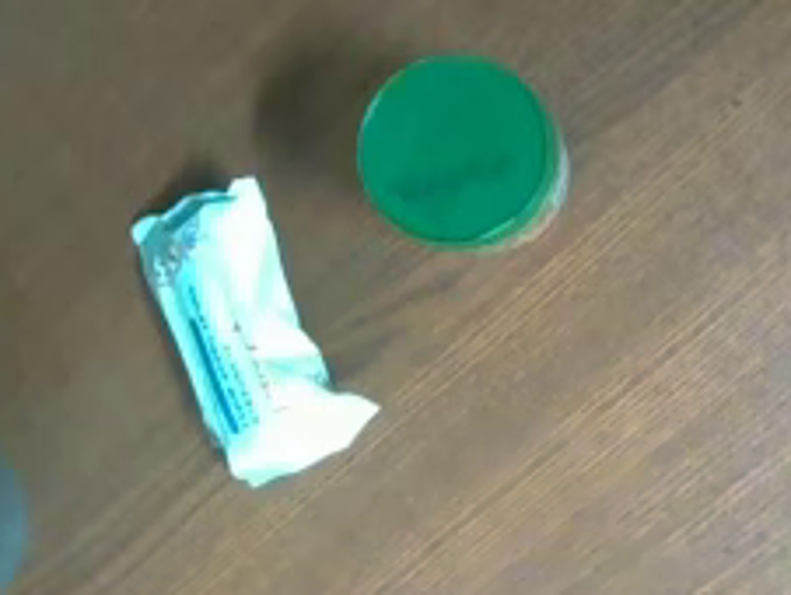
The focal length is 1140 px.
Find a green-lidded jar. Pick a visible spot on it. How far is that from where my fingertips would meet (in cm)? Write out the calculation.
Where the fingertips would meet: pixel (225, 560), depth ~ 9.5 cm
Green-lidded jar: pixel (460, 152), depth ~ 38.9 cm
Ahead = object depth - fingertip depth = 38.9 - 9.5 = 29.4 cm
Right of the fingertips ~ 8.0 cm
Down from the fingertips ~ -3.2 cm
Total distance = sqrt(ahead**2 + right**2 + down**2) = sqrt(29.4**2 + 8.0**2 + (-3.2)**2) = 30.6 cm
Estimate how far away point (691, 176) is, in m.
0.44
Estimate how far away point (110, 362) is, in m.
0.52
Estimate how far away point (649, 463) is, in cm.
43.3
